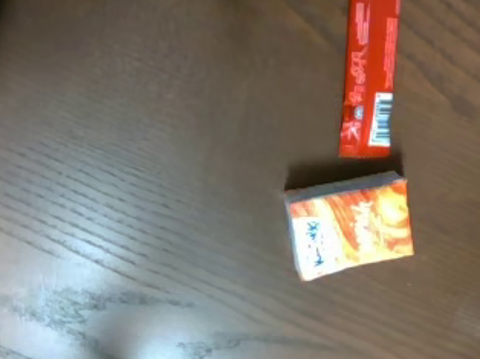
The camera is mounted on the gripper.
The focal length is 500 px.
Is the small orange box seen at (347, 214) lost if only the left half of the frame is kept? yes
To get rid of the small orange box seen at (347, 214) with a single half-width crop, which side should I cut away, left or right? right
